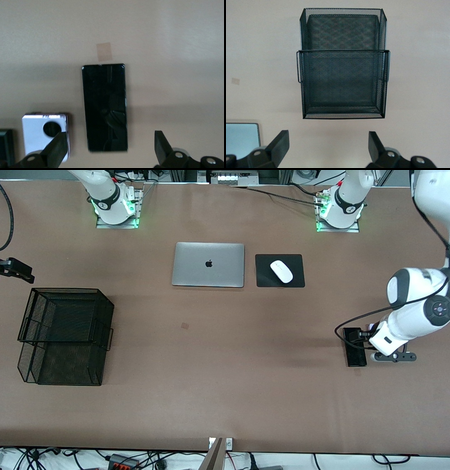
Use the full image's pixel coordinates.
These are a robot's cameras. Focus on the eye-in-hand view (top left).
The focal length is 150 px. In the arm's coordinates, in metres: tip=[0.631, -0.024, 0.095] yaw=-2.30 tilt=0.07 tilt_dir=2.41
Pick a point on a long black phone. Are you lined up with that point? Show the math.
Long black phone: at (105, 107)
Spot straight below the gripper: (114, 106)
Gap right in the picture ≈ -0.016 m
Gap up in the picture ≈ -0.002 m
Picture right, in the arm's axes = (cos(yaw), sin(yaw)) = (cos(-2.30), sin(-2.30)) = (-0.666, -0.746)
Picture up, in the arm's axes = (-sin(yaw), cos(yaw)) = (0.746, -0.666)
Move = gap right × picture right + gap up × picture up = -0.016 × (-0.666, -0.746) + (-0.002) × (0.746, -0.666) = (0.009, 0.013) m
Target = tip + move = (0.631, -0.024) + (0.009, 0.013) = (0.640, -0.011) m
Length of the move = √(0.009² + 0.013²) = 0.016 m
Lined up (within 0.02 m)? 0.016 < 0.02, so yes
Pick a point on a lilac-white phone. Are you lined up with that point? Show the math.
Lilac-white phone: at (38, 132)
Spot straight below the gripper: (114, 106)
Gap right in the picture ≈ -0.134 m
Gap up in the picture ≈ -0.043 m
Picture right, in the arm's axes = (cos(yaw), sin(yaw)) = (cos(-2.30), sin(-2.30)) = (-0.666, -0.746)
Picture up, in the arm's axes = (-sin(yaw), cos(yaw)) = (0.746, -0.666)
Move = gap right × picture right + gap up × picture up = -0.134 × (-0.666, -0.746) + (-0.043) × (0.746, -0.666) = (0.057, 0.129) m
Target = tip + move = (0.631, -0.024) + (0.057, 0.129) = (0.688, 0.105) m
Length of the move = √(0.057² + 0.129²) = 0.141 m
Lined up (within 0.02 m)? 0.141 ≥ 0.02, so no
